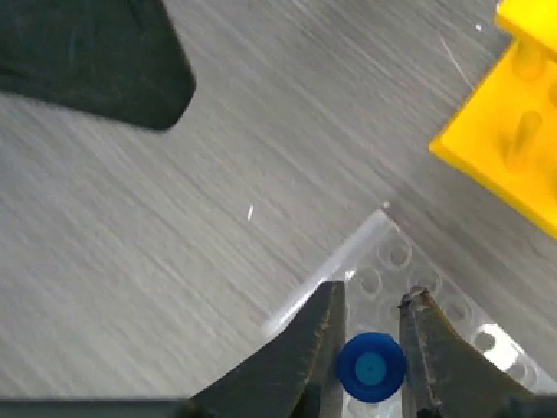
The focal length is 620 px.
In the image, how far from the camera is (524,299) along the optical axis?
282 millimetres

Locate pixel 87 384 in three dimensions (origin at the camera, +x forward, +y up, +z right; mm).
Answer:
(335, -89, -96)

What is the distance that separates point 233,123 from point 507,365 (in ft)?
0.60

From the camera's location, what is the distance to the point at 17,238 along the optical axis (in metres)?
0.36

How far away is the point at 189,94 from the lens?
4.56 inches

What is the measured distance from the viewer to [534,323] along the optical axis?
0.28 m

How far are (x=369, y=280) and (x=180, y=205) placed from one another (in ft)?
0.35

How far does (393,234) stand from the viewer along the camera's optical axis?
0.29 metres

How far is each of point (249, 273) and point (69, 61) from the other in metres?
0.22

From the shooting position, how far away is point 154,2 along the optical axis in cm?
10.3

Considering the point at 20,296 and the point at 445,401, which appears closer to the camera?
the point at 445,401

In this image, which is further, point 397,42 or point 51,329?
point 51,329

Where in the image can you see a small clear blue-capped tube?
[370, 368]

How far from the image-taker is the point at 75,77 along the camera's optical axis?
4.14 inches

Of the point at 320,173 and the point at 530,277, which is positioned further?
the point at 320,173

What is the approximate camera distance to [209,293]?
0.32m

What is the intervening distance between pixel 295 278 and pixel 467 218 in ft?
0.29

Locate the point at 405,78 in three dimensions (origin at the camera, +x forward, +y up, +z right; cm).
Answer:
(31.3, 6.6, 6.5)
